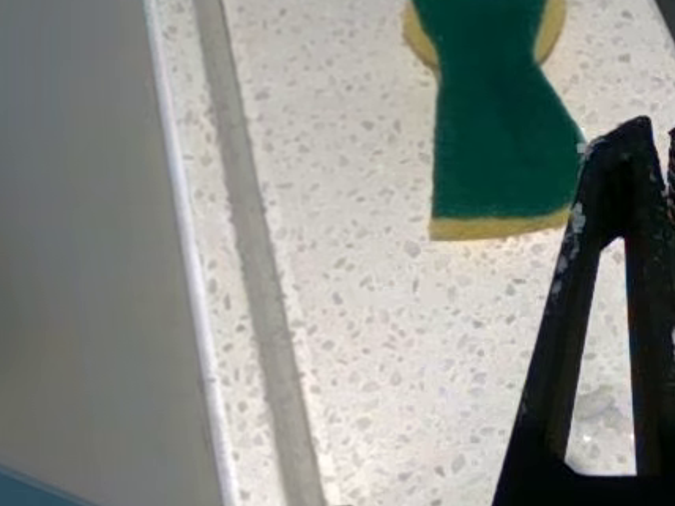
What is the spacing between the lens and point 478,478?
0.996ft

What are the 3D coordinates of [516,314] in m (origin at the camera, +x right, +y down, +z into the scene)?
(0.057, 0.020, 0.324)

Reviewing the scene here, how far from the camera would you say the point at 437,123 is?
35.4cm

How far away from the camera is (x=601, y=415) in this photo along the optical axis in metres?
0.300

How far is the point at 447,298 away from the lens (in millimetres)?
333

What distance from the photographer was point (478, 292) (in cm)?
33.1

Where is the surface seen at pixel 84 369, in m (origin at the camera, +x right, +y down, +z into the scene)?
(-0.049, 0.023, 0.225)

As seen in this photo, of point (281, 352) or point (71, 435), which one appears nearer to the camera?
point (71, 435)

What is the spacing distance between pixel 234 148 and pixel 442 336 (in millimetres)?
92

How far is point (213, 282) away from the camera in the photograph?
0.306m

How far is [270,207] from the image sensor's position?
0.363 m

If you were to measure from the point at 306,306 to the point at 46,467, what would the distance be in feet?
0.506

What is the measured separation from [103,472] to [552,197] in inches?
6.66

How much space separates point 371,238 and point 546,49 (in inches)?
3.68

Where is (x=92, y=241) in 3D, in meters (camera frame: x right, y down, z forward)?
(-0.053, -0.003, 0.251)

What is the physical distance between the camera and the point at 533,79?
35.4 cm

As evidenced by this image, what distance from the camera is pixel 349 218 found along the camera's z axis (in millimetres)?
355

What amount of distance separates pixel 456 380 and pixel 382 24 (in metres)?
0.143

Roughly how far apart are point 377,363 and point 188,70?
0.363ft
